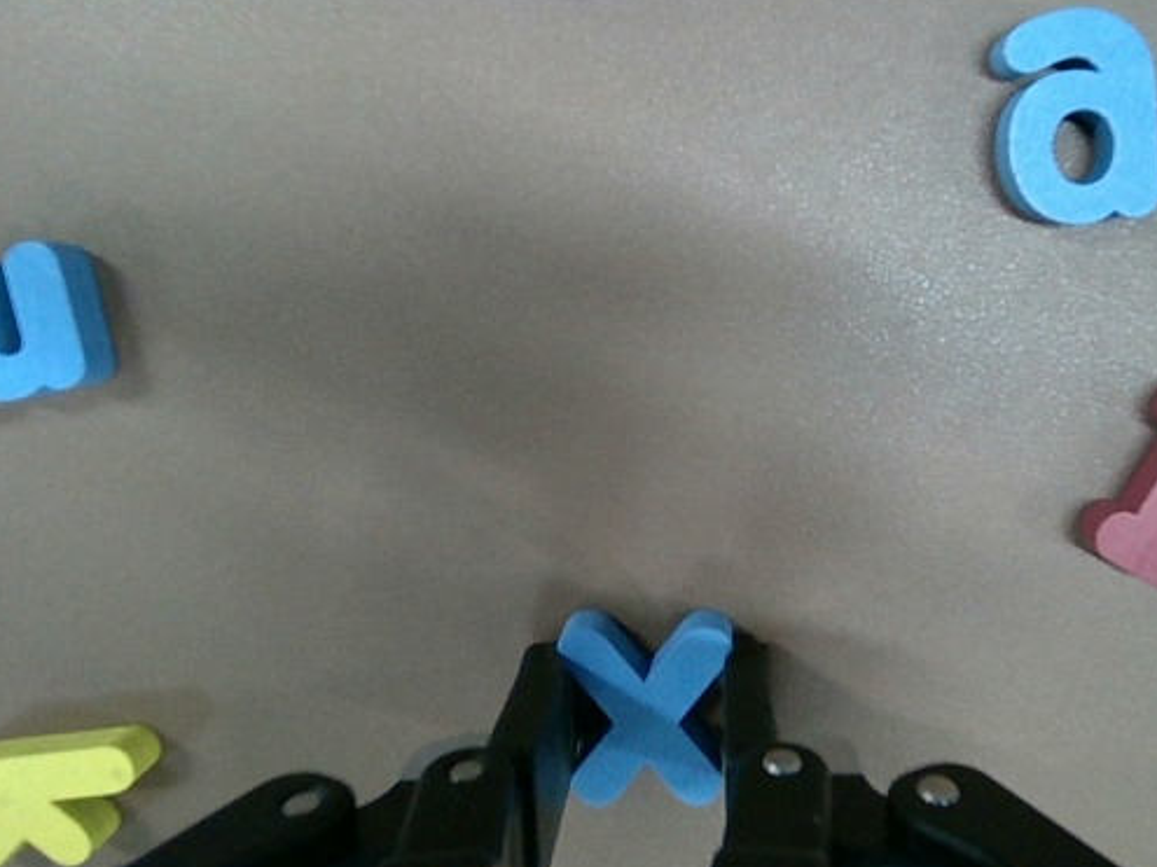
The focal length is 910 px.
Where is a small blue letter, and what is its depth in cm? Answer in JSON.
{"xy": [1104, 85], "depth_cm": 13.8}
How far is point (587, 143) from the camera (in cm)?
14.6
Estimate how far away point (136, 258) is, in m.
0.149
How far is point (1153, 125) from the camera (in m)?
0.139
